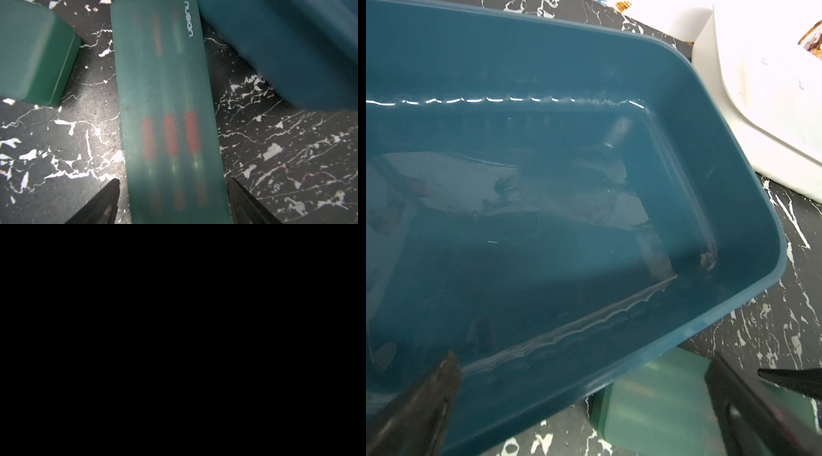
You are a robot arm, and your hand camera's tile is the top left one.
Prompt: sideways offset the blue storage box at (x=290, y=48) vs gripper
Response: Right: 2.8 in.

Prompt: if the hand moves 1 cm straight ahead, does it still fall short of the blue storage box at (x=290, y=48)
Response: Yes.

